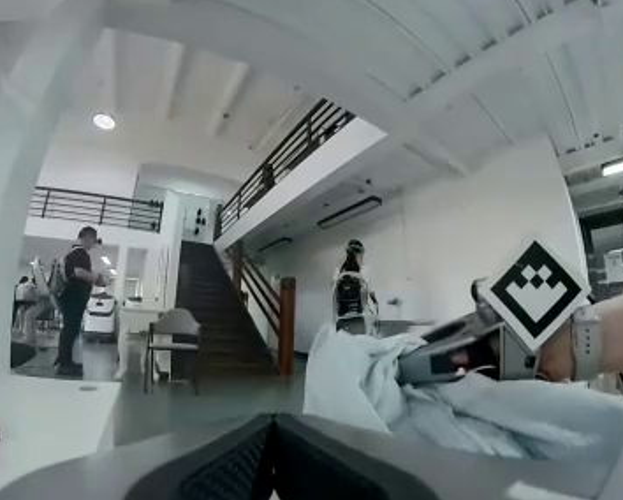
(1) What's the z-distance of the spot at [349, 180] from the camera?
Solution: 12.3 feet
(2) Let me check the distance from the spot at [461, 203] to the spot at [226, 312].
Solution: 12.9 feet
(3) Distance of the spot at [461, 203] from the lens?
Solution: 10.3 feet
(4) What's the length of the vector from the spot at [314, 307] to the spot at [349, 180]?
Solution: 8.1 feet
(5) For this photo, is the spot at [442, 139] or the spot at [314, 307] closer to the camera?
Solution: The spot at [442, 139]
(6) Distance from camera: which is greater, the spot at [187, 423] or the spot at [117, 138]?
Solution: The spot at [117, 138]
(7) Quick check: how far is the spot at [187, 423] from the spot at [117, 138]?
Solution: 25.4 feet
